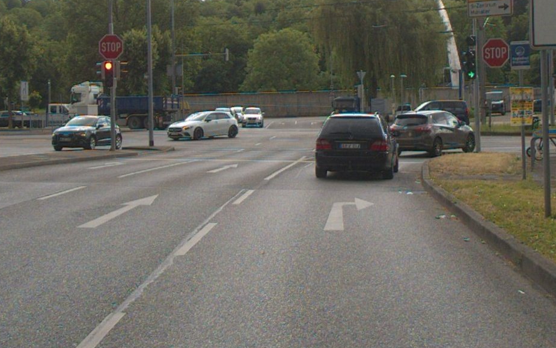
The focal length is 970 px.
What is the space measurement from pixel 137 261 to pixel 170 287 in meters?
1.54

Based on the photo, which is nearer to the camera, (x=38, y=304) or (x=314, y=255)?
(x=38, y=304)

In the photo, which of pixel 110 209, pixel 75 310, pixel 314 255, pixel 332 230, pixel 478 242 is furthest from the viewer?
pixel 110 209

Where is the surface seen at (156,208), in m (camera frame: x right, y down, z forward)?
(-1.80, 0.49, 14.55)

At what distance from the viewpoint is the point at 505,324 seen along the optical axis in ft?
22.8

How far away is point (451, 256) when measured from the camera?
397 inches

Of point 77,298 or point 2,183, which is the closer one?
point 77,298

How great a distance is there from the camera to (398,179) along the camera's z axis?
22016mm

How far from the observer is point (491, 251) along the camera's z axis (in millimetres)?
10339

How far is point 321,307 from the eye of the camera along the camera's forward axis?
7.45m

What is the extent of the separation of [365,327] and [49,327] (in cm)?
221

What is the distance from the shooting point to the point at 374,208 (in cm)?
1511

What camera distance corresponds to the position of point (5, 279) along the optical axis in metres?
8.68

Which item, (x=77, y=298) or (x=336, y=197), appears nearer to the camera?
(x=77, y=298)

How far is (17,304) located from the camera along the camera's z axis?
25.0ft

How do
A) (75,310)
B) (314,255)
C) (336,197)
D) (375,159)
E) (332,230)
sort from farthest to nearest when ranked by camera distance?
1. (375,159)
2. (336,197)
3. (332,230)
4. (314,255)
5. (75,310)

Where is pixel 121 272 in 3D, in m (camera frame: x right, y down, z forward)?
(-1.45, 0.86, 9.09)

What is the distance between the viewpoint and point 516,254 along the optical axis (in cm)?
977

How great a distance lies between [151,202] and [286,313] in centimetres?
893

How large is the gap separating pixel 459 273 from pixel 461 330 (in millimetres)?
2247

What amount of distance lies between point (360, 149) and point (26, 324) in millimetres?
14965

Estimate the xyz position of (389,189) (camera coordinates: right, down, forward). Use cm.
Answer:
(220, 28, 1915)

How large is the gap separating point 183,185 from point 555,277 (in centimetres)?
1196
